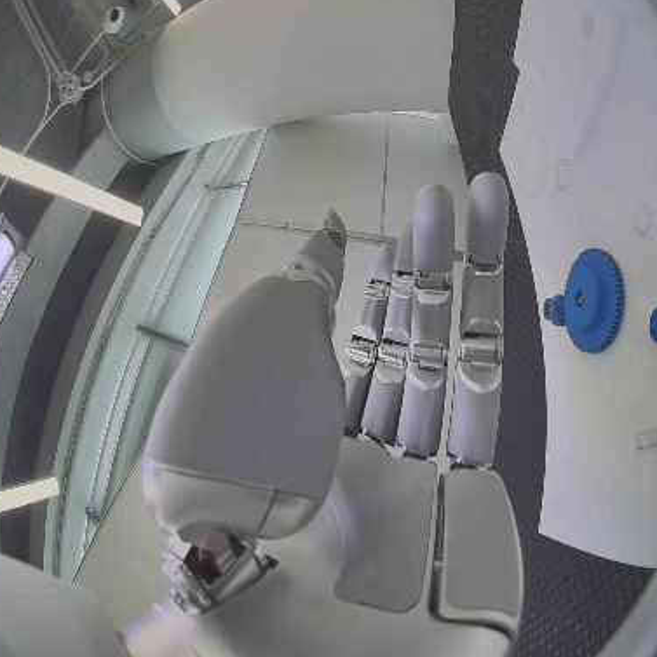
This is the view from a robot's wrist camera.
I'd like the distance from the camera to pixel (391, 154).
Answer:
~126.6 centimetres
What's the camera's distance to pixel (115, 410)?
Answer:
~115.0 centimetres
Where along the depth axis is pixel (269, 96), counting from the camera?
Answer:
~90.6 centimetres
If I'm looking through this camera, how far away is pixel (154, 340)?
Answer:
~133.3 centimetres
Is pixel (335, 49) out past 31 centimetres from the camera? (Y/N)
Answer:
Y
